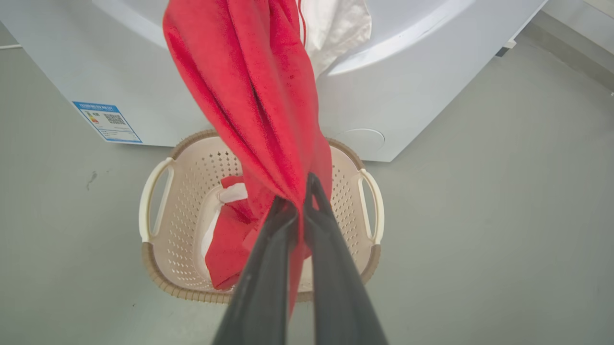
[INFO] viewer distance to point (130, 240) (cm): 40
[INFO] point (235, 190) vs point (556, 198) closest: point (235, 190)
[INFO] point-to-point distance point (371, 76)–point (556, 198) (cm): 71
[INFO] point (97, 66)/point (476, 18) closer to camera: point (476, 18)
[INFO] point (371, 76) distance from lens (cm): 33
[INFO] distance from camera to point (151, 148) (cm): 49
